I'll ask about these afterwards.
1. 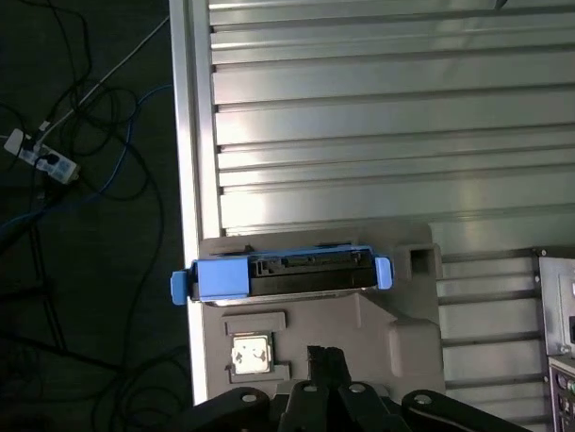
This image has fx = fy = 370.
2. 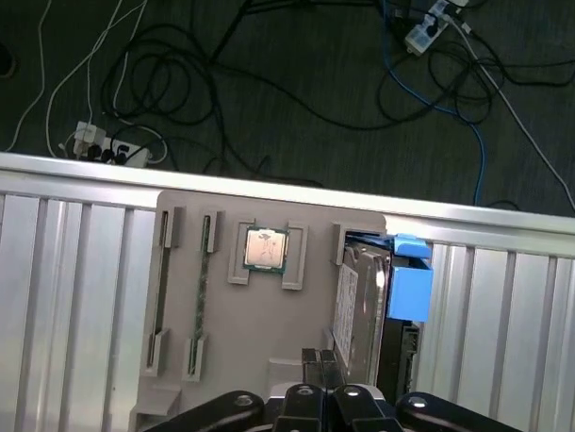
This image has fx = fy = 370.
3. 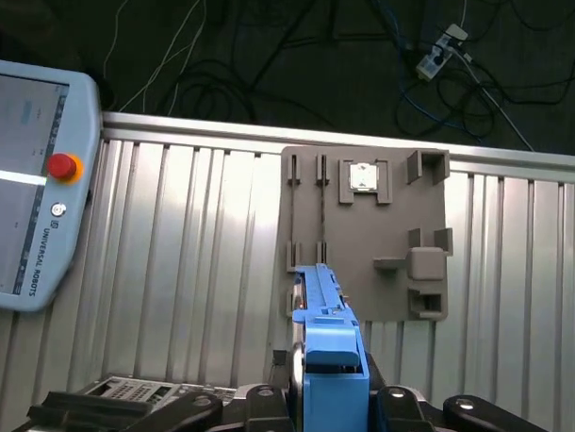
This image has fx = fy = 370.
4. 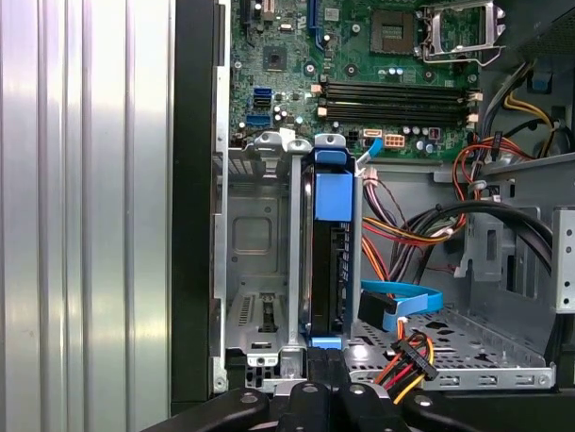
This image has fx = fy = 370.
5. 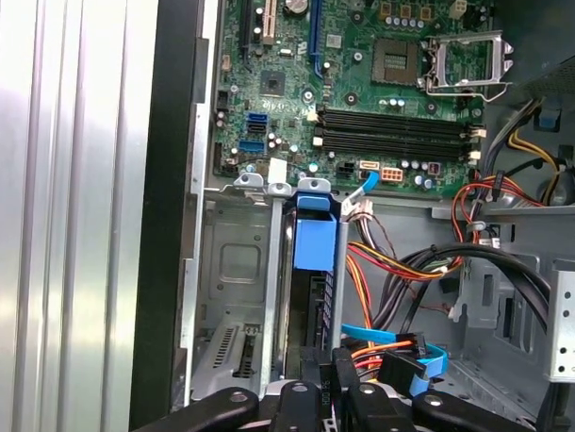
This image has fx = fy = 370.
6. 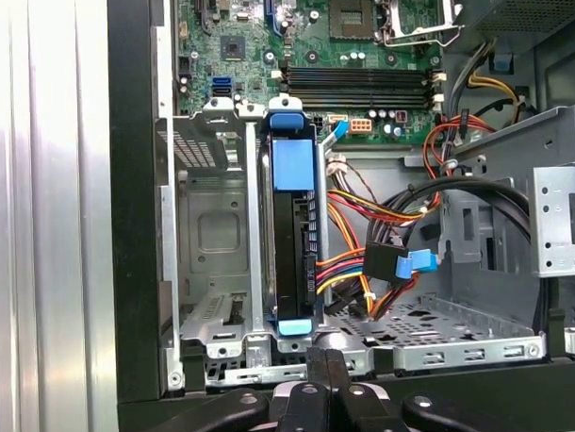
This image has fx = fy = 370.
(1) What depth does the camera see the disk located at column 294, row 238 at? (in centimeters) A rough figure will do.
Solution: roughly 20 centimeters
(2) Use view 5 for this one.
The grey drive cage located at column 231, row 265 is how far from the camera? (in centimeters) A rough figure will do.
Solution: roughly 36 centimeters
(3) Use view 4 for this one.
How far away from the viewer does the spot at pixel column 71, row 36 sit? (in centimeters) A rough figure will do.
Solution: roughly 35 centimeters
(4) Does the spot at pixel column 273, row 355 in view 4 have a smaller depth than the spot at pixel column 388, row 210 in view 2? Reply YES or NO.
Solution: YES
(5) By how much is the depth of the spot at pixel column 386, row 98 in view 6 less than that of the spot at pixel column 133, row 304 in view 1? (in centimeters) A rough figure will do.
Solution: 78 centimeters
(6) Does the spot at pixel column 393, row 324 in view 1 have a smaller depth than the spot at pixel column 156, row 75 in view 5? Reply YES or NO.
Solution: NO
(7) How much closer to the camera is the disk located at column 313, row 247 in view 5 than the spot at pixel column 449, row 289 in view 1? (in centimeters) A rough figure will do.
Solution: 15 centimeters
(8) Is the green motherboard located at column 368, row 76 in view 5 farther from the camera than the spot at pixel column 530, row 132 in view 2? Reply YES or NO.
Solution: NO
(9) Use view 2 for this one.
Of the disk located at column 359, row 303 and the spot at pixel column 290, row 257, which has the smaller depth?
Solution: the disk located at column 359, row 303
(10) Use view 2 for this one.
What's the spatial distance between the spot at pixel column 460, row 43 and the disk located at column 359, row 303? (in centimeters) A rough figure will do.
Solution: roughly 118 centimeters
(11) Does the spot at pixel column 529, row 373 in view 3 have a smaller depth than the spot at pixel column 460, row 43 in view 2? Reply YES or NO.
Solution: YES
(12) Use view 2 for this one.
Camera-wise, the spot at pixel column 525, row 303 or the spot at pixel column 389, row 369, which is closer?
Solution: the spot at pixel column 389, row 369
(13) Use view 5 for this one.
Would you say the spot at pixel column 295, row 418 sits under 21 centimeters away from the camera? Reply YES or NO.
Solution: YES
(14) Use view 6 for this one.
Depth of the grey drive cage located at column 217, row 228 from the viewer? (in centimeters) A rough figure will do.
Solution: roughly 35 centimeters
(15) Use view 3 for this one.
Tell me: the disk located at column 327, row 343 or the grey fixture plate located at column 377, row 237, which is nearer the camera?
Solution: the disk
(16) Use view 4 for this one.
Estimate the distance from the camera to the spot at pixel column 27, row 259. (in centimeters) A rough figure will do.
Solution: roughly 35 centimeters
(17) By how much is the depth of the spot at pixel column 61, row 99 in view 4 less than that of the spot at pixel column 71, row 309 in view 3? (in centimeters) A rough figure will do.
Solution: 11 centimeters
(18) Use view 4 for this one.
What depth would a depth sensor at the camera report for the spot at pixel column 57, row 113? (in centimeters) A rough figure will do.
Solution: roughly 35 centimeters
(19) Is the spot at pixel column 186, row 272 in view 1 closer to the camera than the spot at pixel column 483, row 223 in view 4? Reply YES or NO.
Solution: YES
